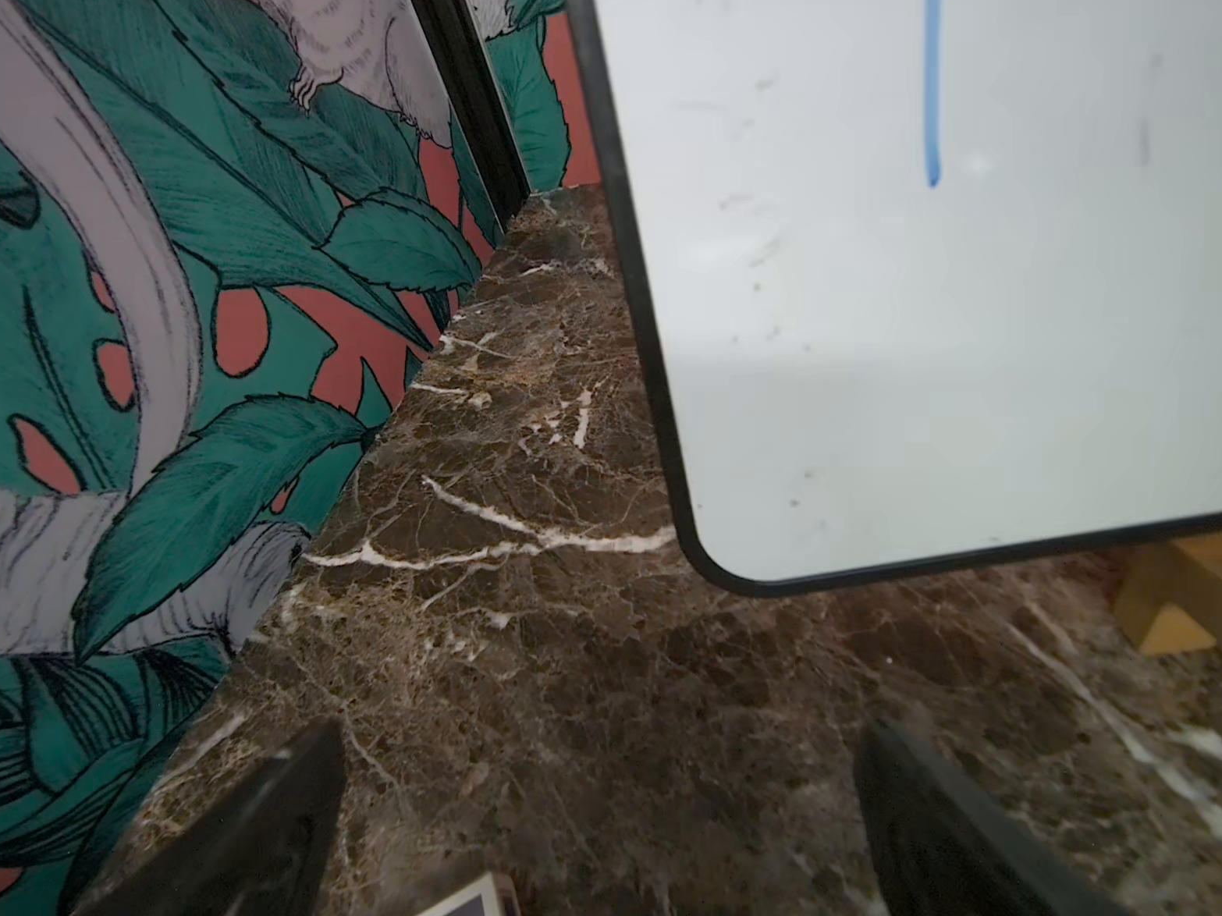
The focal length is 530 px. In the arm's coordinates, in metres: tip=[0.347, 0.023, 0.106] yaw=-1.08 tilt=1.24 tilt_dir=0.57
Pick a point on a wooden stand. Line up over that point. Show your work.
Wooden stand: at (1195, 585)
Where the gripper would land: (666, 839)
Error right in the image ≈ 0.137 m
Error up in the image ≈ 0.034 m
Image right, in the arm's axes = (cos(yaw), sin(yaw)) = (cos(-1.08), sin(-1.08)) = (0.471, -0.882)
Image up, in the arm's axes = (-sin(yaw), cos(yaw)) = (0.882, 0.471)
Move = error right · image right + error up · image up = 0.137 · (0.471, -0.882) + 0.034 · (0.882, 0.471) = (0.095, -0.105) m
Goal = tip + move = (0.347, 0.023) + (0.095, -0.105) = (0.442, -0.082) m
Distance to move = √(0.095² + (-0.105)²) = 0.142 m
Lined up before the move (within 0.02 m)? 0.142 ≥ 0.02, so no
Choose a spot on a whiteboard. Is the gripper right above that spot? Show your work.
Whiteboard: at (987, 221)
Where the gripper would land: (666, 839)
Error right in the image ≈ 0.089 m
Error up in the image ≈ 0.071 m
Image right, in the arm's axes = (cos(yaw), sin(yaw)) = (cos(-1.08), sin(-1.08)) = (0.471, -0.882)
Image up, in the arm's axes = (-sin(yaw), cos(yaw)) = (0.882, 0.471)
Move = error right · image right + error up · image up = 0.089 · (0.471, -0.882) + 0.071 · (0.882, 0.471) = (0.105, -0.045) m
Goal = tip + move = (0.347, 0.023) + (0.105, -0.045) = (0.452, -0.022) m
Distance to move = √(0.105² + (-0.045)²) = 0.114 m
Lined up (within 0.02 m)? 0.114 ≥ 0.02, so no
